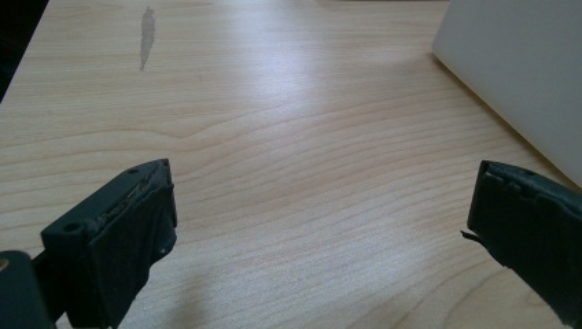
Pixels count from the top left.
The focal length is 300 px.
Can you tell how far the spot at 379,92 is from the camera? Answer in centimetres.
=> 19.1 cm
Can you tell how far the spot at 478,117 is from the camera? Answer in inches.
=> 7.3 in
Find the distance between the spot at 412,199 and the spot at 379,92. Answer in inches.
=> 3.3 in
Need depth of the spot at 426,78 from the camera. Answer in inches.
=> 8.2 in
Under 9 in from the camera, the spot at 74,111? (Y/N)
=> Y
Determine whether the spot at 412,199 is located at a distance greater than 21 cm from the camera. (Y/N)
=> N
